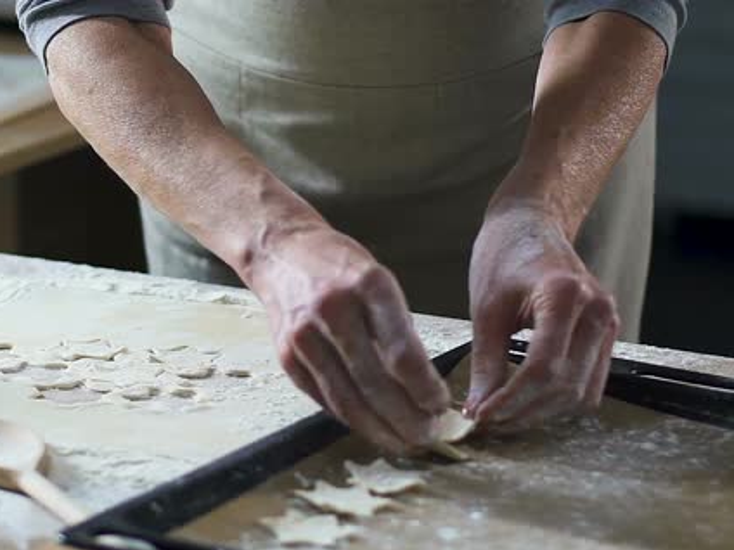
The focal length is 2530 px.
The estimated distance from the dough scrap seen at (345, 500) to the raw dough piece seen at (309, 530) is 0.05 m.
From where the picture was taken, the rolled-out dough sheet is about 1.74 m away.
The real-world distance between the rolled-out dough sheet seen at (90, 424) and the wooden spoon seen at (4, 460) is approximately 0.10 m.
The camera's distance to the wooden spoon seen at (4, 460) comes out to 1.65 m.
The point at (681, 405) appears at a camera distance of 1.76 m.
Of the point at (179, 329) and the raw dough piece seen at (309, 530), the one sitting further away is the point at (179, 329).
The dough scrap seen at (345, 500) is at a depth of 1.60 m.
